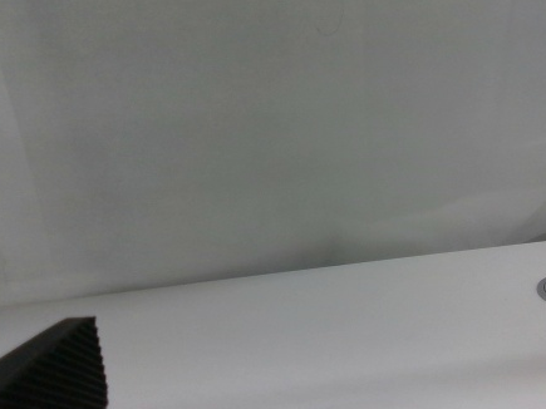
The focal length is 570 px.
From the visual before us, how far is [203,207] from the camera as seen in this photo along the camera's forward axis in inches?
23.40

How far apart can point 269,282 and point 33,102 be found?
287 mm

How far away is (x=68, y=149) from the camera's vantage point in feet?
1.856

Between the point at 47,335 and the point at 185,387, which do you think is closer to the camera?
the point at 47,335

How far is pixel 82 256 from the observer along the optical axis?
24.00 inches

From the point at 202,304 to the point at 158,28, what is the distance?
26.8 centimetres

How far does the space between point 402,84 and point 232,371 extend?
0.315 m

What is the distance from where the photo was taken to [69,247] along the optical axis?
60.5cm

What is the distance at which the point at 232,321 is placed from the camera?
1.755ft

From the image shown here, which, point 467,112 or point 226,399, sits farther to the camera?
point 467,112

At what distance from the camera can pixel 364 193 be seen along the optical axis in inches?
23.54

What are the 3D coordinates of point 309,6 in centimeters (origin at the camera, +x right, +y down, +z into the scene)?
(3.4, -18.3, 52.5)

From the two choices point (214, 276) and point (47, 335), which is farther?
point (214, 276)

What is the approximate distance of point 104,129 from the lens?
0.560 m

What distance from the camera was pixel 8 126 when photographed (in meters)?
0.555

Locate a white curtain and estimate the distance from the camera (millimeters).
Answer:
(291, 116), 563 millimeters

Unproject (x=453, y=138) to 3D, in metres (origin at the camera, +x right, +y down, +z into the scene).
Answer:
(0.188, -0.069, 0.582)

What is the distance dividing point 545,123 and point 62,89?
48.6cm
